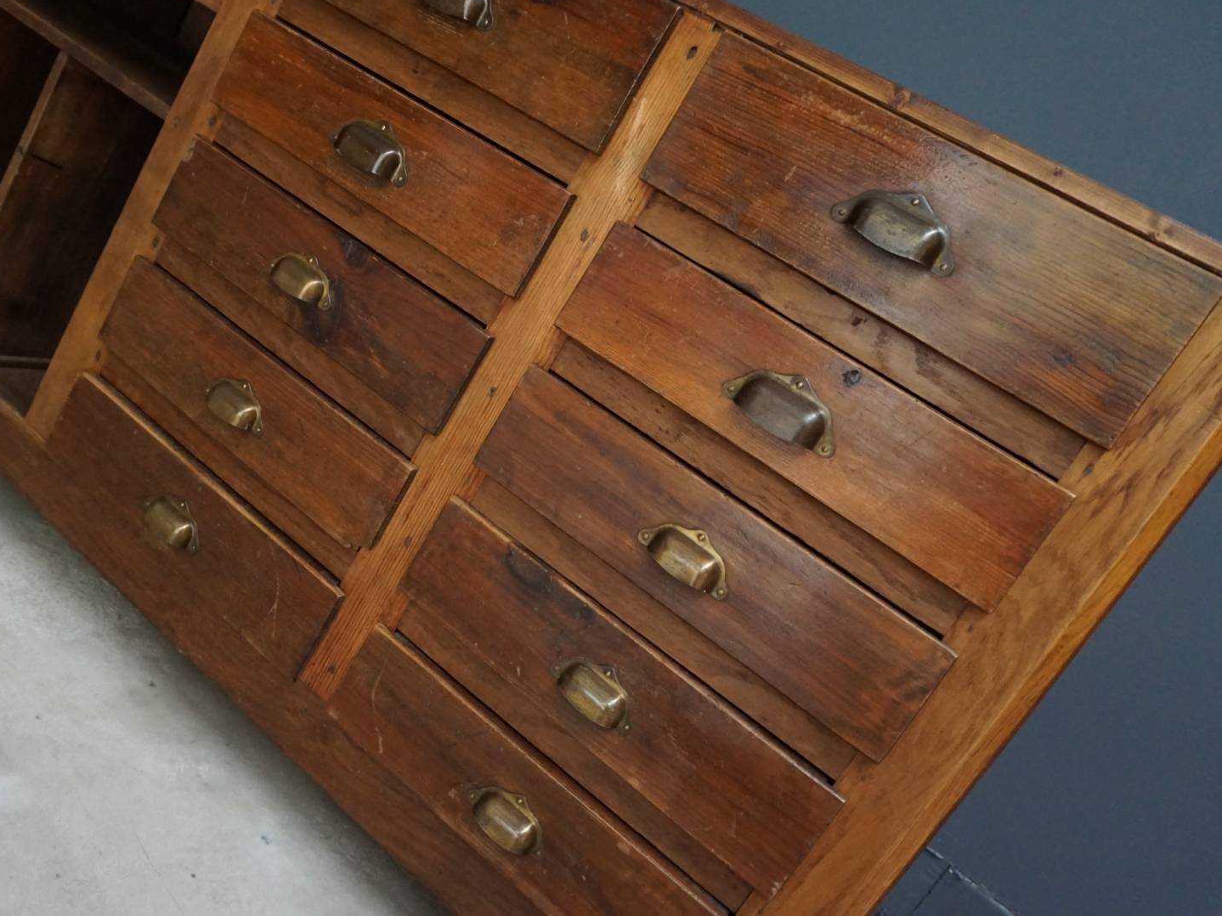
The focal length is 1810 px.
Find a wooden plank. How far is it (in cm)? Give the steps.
Position in the image: (515, 344)
Edges: (317, 688), (704, 23)
Size in pixels = sqrt((704 - 317)^2 + (688 - 23)^2) = 769 px
True size: about 66.0 cm
Distance from the camera = focal length * true size / size in pixels = 1810 * 66.0 / 769 = 155.3 cm
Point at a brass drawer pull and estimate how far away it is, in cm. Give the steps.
Position in the image: (901, 228)
Edges: (845, 201), (953, 254)
Size in pixels = sqrt((953 - 845)^2 + (254 - 201)^2) = 120 px
True size: about 9.0 cm
Distance from the camera = focal length * true size / size in pixels = 1810 * 9.0 / 120 = 135.8 cm
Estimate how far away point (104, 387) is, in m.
1.829
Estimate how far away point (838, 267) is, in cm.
140.2
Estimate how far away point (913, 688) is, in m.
1.377
